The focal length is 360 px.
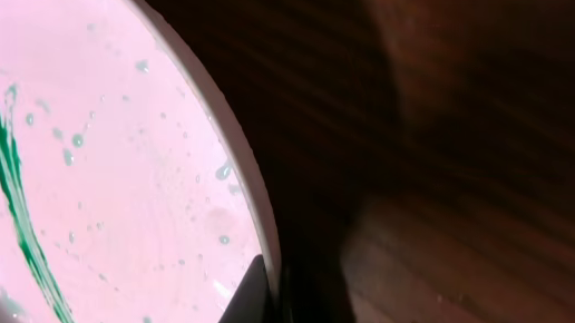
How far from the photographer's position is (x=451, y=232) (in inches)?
4.39

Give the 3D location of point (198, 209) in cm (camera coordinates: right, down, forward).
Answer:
(-2.9, 1.6, 11.8)

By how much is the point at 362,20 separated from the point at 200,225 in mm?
82

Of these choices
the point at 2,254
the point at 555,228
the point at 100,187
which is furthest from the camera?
the point at 2,254

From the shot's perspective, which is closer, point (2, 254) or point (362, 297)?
point (362, 297)

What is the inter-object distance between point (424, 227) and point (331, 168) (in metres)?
0.03

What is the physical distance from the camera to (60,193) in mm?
140

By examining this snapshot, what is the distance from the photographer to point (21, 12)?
120mm

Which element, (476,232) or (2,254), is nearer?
(476,232)

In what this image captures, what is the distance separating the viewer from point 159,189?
0.402ft

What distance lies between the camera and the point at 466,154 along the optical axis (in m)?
0.11

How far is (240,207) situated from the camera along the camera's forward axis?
4.37 inches

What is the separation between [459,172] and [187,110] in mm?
83

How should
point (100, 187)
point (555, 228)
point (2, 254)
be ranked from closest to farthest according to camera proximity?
point (555, 228) → point (100, 187) → point (2, 254)

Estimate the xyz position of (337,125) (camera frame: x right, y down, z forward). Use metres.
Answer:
(0.015, -0.011, 0.114)

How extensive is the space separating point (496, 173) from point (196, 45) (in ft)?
0.33

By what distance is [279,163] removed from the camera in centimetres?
12.1

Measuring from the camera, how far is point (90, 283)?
147 millimetres

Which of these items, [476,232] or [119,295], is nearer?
[476,232]

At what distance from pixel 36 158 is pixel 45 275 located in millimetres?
54

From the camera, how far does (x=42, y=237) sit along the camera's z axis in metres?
0.15

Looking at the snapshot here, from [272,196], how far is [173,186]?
33 mm

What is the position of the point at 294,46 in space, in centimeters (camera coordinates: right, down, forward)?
(0.2, -3.6, 11.2)
